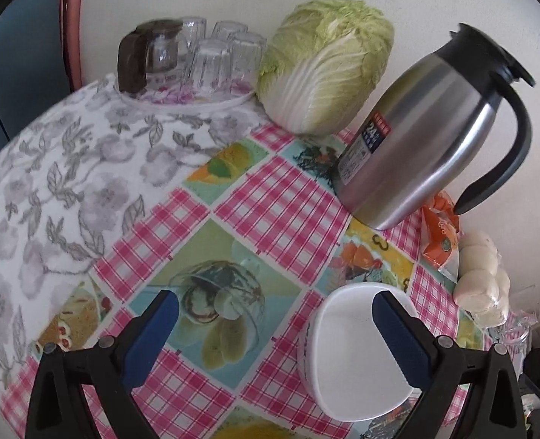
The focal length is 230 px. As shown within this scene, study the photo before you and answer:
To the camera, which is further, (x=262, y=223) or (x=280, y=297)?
(x=262, y=223)

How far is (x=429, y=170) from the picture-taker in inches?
7.68

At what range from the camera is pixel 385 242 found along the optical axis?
0.903 feet

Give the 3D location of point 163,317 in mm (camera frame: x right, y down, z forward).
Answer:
(-48, 43, 89)

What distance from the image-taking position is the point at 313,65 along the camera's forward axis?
20.5cm

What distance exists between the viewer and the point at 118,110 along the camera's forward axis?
26.5 centimetres

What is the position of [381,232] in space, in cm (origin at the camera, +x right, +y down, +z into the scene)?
(14.9, 1.7, 28.3)

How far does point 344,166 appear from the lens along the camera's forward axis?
10.77 inches

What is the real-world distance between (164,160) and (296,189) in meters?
0.161

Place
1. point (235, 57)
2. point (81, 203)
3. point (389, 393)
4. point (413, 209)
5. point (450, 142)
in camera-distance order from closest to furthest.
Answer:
point (389, 393)
point (450, 142)
point (81, 203)
point (413, 209)
point (235, 57)

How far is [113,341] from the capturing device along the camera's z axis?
6.1cm

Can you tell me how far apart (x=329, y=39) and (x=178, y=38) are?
256 millimetres

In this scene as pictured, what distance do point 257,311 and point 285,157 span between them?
19.6 centimetres

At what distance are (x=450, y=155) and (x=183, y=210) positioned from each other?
0.275 metres

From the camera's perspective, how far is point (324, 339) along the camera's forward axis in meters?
0.192

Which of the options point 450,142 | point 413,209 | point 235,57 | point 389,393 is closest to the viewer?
point 389,393

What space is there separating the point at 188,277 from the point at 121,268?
6.4cm

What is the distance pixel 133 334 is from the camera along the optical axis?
0.068m

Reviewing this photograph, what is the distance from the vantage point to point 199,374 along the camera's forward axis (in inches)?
5.95

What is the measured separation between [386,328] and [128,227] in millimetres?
222

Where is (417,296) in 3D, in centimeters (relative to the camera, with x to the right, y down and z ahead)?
(19.1, 9.9, 24.4)

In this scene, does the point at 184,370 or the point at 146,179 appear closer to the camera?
the point at 184,370

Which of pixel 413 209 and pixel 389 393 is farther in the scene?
pixel 413 209
